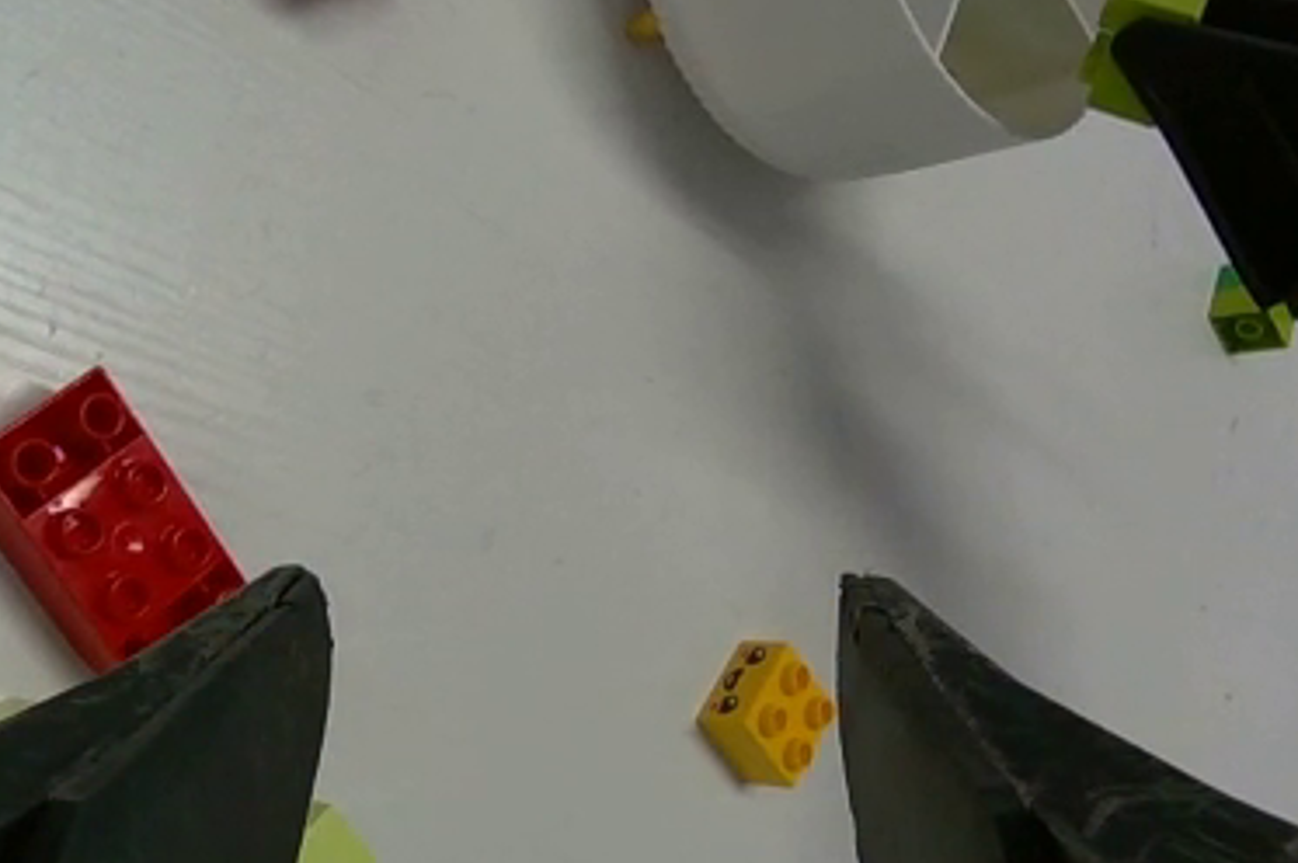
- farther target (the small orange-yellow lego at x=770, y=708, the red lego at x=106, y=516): The small orange-yellow lego
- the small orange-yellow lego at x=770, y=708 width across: 4 cm
